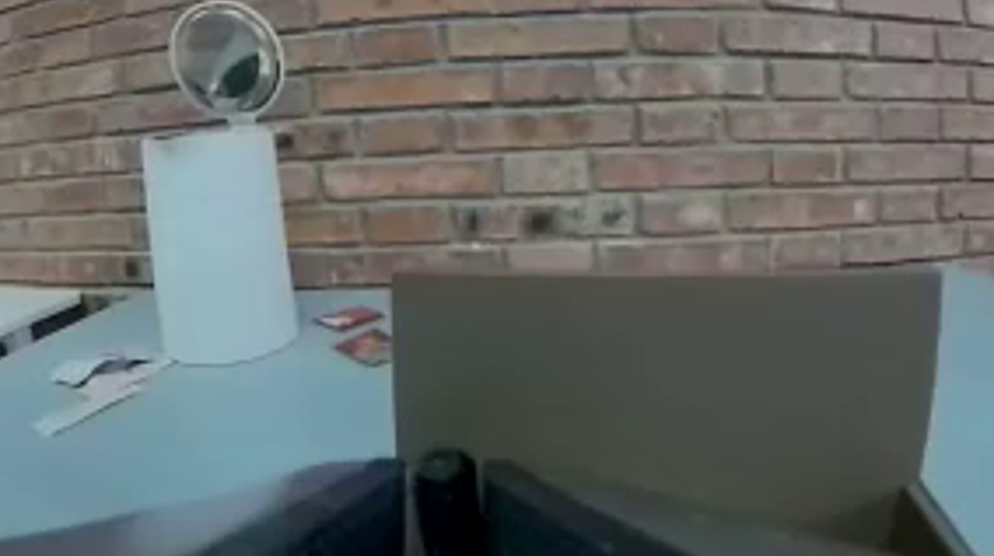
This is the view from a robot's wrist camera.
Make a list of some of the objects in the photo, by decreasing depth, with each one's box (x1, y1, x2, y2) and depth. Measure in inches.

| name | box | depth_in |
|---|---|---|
| round mirror | [168, 0, 284, 119] | 20.8 |
| white cylinder | [144, 126, 298, 364] | 17.9 |

